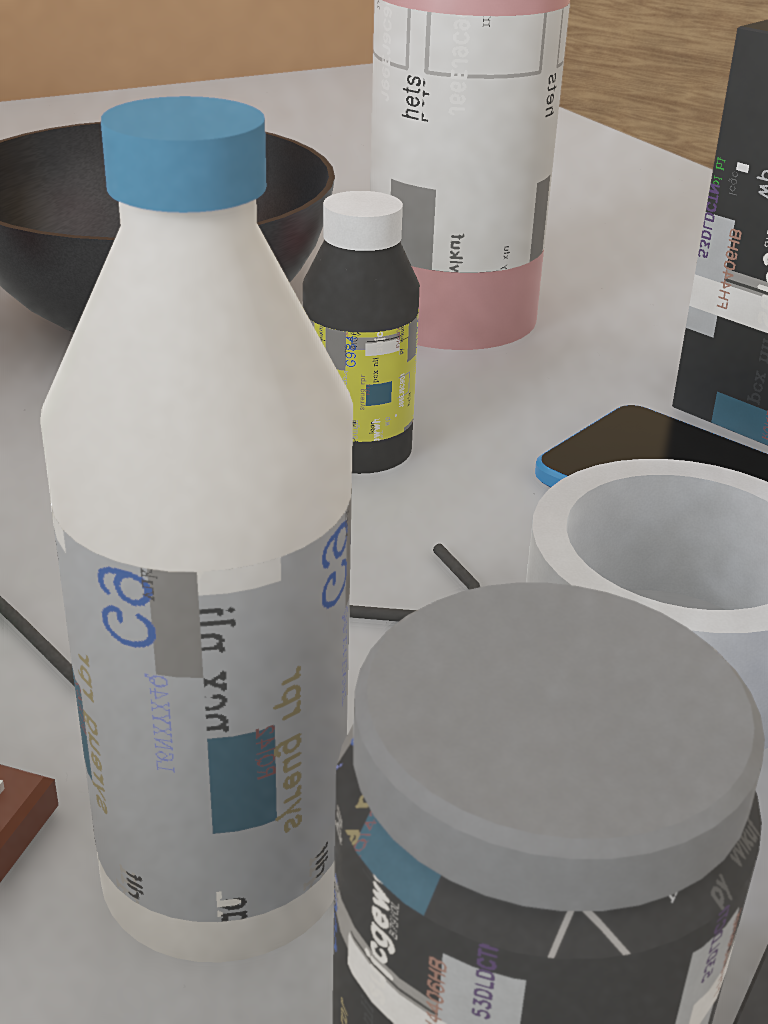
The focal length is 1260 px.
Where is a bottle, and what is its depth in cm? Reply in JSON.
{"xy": [368, 321], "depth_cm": 47.7}
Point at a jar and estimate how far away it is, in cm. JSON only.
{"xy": [542, 815], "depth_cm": 18.3}
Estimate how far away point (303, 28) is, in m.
1.064
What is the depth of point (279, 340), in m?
0.243
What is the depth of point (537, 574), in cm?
38.8
